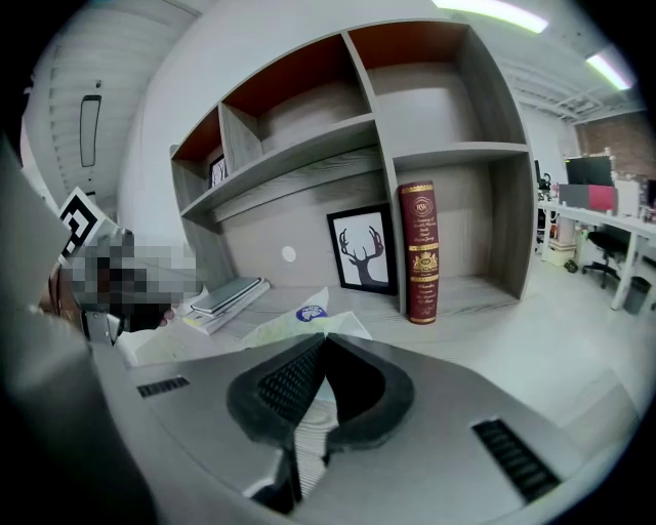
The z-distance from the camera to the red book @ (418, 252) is 0.196 meters.
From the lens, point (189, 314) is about 0.386 meters away.
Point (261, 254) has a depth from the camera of 0.495 meters.
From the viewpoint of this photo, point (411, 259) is 0.208 meters away.
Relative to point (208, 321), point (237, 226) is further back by 0.143 meters.
